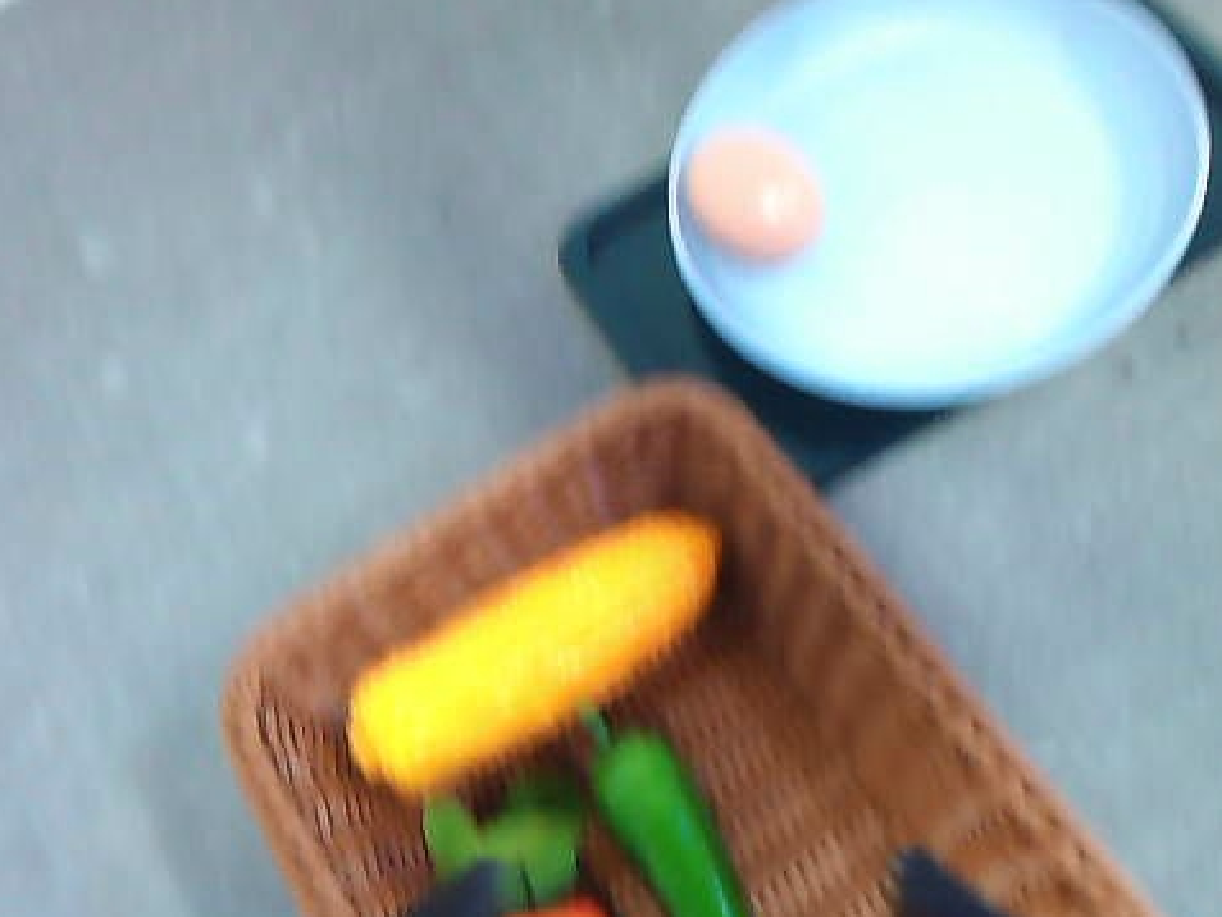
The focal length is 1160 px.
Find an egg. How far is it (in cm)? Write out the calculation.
Location: (751, 188)
Edge pixels: (701, 141), (804, 244)
Size in the image = sqrt((804 - 701)^2 + (244 - 141)^2) = 146 px
Real size: about 5.9 cm
Distance = focal length * real size / size in the image = 1160 * 5.9 / 146 = 46.9 cm
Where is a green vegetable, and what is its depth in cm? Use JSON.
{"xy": [657, 810], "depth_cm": 35.8}
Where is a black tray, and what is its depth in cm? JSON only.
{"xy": [616, 247], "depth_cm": 49.9}
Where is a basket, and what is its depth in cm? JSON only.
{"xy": [839, 746], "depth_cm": 38.8}
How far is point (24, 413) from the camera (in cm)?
52.1
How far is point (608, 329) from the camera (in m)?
0.482
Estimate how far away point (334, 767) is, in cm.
38.4
